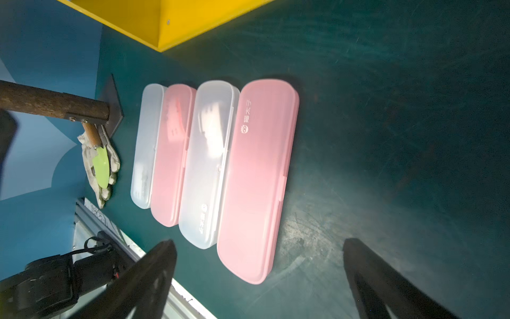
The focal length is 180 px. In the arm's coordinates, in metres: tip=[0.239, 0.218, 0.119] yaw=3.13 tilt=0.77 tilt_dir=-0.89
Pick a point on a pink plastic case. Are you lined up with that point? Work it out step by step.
Pink plastic case: at (261, 148)
Spot straight below the gripper: (311, 211)
Gap right in the picture ≈ -0.051 m
Gap up in the picture ≈ 0.064 m
Picture right, in the arm's axes = (cos(yaw), sin(yaw)) = (cos(3.13), sin(3.13)) = (-1.000, 0.012)
Picture up, in the arm's axes = (-sin(yaw), cos(yaw)) = (-0.012, -1.000)
Move = gap right × picture right + gap up × picture up = -0.051 × (-1.000, 0.012) + 0.064 × (-0.012, -1.000) = (0.050, -0.065) m
New position = tip + move = (0.239, 0.218) + (0.050, -0.065) = (0.289, 0.153) m
Length of the move = √(0.050² + (-0.065)²) = 0.082 m
Lined up (within 0.02 m)? 0.082 ≥ 0.02, so no
